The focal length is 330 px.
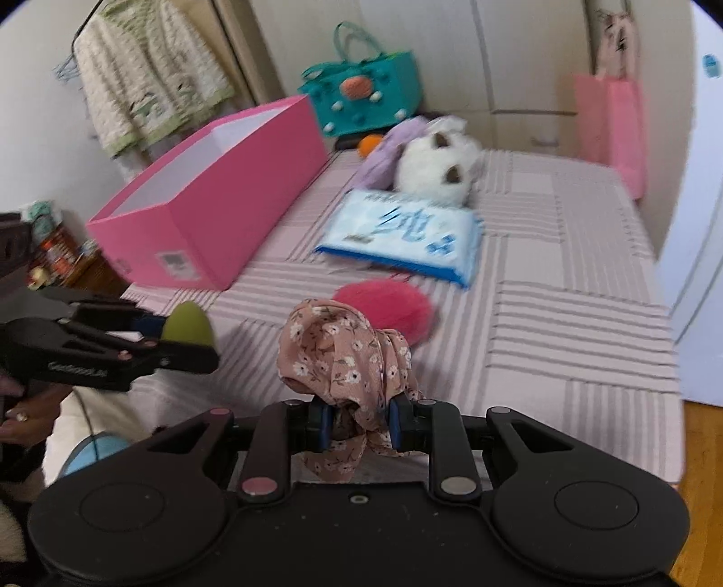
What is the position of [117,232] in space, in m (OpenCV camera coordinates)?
(-0.263, -0.090, 0.293)

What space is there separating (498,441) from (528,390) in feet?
0.41

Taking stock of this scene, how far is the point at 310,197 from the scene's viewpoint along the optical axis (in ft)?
1.33

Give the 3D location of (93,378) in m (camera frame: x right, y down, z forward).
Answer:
(-0.136, 0.033, 0.132)

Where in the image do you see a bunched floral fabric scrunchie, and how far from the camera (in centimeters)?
(344,357), 11.5 centimeters

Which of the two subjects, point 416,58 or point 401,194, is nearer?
point 401,194

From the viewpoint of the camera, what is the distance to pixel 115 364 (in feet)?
0.46

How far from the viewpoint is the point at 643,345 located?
171 mm

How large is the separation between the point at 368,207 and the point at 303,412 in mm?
217

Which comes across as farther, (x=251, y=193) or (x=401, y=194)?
(x=251, y=193)

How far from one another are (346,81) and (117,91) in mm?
796

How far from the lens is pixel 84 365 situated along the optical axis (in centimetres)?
12.8

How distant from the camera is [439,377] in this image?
0.20 m

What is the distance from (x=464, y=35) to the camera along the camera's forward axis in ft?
2.34

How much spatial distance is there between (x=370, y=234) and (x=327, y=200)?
15.1 centimetres

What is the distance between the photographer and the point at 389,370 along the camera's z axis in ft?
0.41

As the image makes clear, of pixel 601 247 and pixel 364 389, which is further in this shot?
pixel 601 247

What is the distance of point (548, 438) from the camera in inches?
2.73
